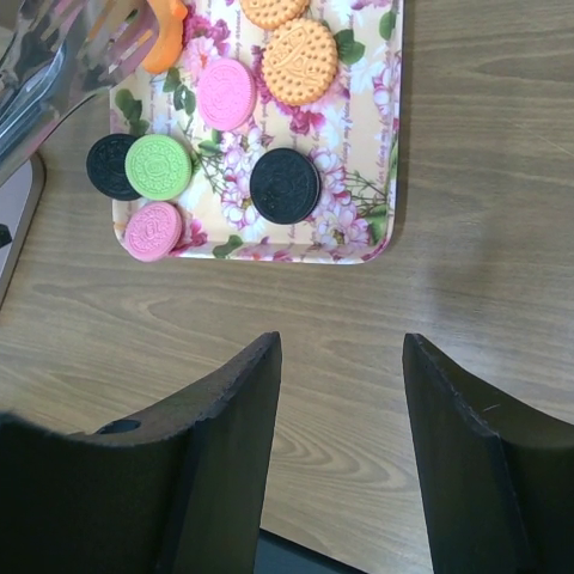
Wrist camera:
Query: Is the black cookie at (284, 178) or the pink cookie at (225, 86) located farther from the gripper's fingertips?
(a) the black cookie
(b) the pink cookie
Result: b
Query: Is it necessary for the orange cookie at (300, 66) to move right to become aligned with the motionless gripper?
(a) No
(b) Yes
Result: b
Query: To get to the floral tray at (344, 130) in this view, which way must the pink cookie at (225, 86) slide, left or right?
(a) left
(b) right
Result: b
